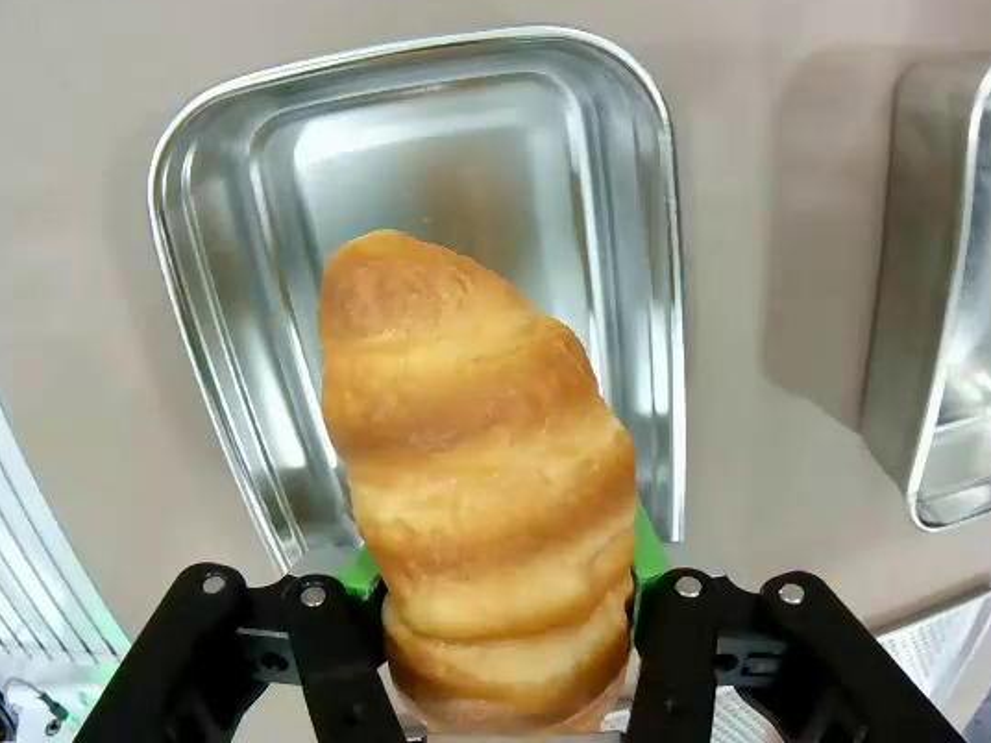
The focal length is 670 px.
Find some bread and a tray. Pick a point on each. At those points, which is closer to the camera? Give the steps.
Bread: at (489, 457), depth ≈ 9.5 cm
Tray: at (513, 146), depth ≈ 20.1 cm
Compare the depths: 9.5 < 20.1
Closer: bread
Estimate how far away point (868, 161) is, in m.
0.22
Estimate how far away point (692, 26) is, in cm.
19.6
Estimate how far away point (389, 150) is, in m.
0.20
